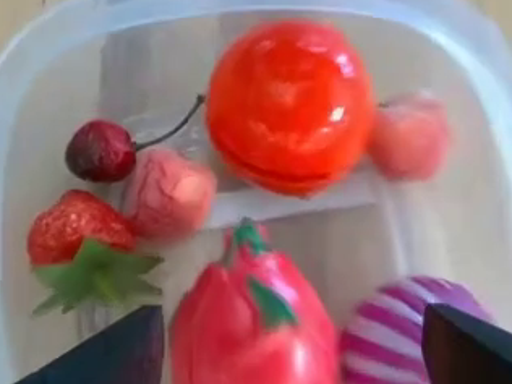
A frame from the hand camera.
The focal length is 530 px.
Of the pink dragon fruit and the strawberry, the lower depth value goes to the pink dragon fruit.
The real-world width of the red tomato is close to 5.0 cm.
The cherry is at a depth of 16.7 cm.
